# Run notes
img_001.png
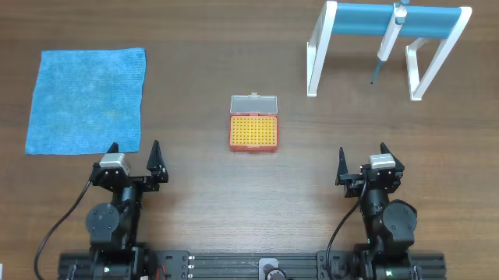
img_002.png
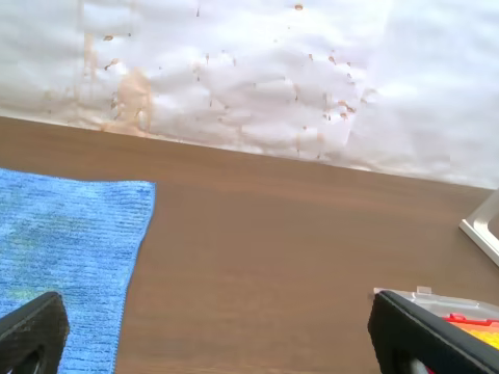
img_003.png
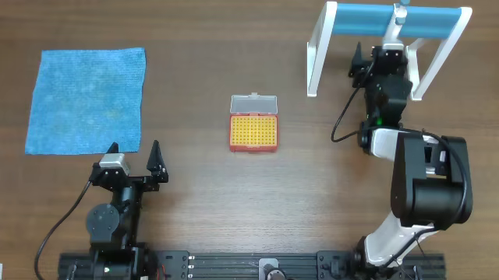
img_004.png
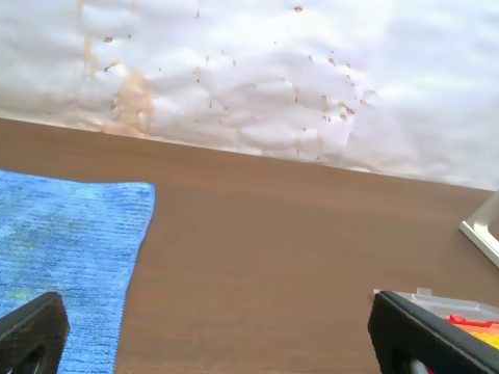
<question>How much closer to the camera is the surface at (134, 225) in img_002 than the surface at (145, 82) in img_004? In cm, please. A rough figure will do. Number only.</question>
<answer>18</answer>
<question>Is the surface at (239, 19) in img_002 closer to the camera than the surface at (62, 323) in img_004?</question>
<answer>no</answer>
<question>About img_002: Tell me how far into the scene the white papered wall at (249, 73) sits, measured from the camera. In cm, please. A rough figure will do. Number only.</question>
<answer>57</answer>
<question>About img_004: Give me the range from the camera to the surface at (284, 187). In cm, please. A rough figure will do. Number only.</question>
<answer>54</answer>
